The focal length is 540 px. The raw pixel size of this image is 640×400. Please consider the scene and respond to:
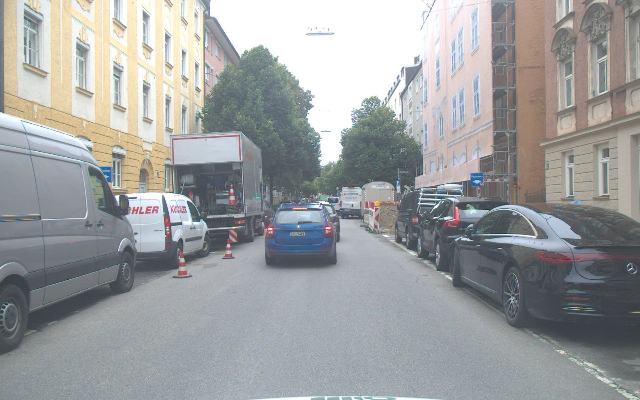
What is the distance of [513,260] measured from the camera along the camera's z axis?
7.04 meters

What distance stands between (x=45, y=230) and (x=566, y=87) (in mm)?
20515

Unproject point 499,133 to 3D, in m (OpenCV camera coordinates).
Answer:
(8.96, -3.08, 27.68)

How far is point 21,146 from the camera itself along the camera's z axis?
638 centimetres

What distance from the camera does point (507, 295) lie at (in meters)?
7.27

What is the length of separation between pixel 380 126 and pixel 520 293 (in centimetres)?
4863

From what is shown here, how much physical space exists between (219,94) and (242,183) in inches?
780

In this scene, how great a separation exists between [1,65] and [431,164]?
31.9 meters

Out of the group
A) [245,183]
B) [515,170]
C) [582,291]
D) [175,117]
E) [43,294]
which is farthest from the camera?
[175,117]

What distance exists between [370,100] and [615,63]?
127 feet

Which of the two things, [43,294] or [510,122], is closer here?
[43,294]

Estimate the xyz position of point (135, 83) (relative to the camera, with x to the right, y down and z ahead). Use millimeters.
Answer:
(-9711, -5506, 27504)

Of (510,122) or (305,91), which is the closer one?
(510,122)

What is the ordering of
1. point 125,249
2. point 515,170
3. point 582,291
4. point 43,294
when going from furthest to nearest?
1. point 515,170
2. point 125,249
3. point 43,294
4. point 582,291

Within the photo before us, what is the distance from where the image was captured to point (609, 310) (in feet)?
19.0

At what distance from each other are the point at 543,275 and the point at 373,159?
1797 inches

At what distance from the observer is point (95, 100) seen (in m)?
23.0

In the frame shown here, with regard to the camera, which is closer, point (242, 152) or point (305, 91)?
point (242, 152)

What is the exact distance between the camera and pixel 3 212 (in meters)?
5.77

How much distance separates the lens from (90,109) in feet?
73.7

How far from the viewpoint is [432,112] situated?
41.4 metres

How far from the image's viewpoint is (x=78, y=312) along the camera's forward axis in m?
7.72

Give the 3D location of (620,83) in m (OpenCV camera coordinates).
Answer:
(9.41, -3.45, 17.16)
